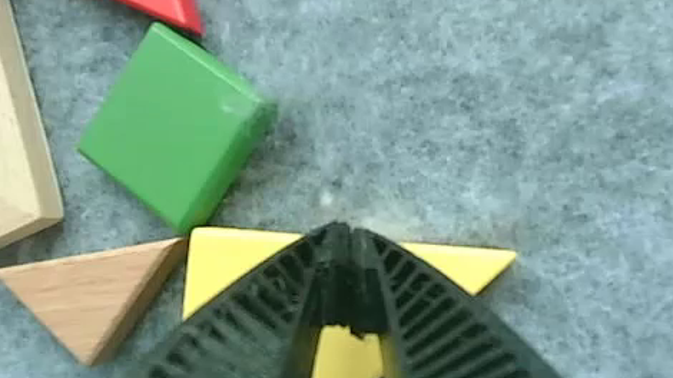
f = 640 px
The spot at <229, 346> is 2 inches above the work surface.
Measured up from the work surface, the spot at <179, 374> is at 2 inches.
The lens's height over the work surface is 5 inches.
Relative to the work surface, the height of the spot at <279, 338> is 2 inches.
